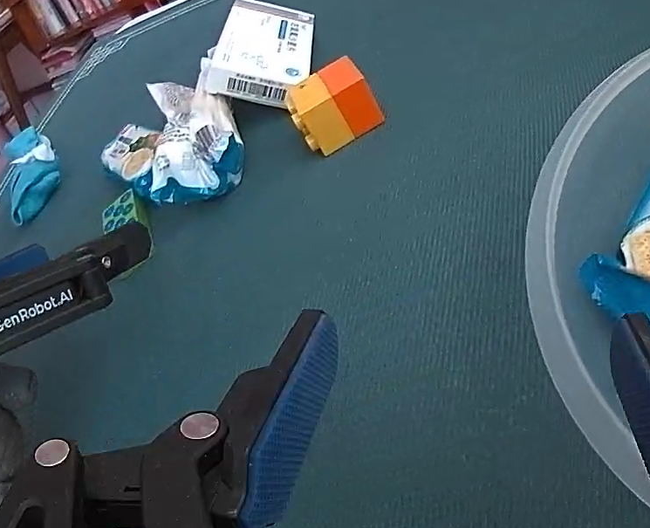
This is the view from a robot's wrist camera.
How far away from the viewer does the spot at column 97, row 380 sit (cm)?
27.3cm
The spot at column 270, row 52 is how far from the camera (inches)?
12.8in
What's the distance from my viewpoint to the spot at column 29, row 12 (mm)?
1922mm
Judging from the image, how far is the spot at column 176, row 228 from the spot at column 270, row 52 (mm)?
124mm
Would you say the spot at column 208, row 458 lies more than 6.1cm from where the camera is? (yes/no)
Yes
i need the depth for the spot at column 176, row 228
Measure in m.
0.316m
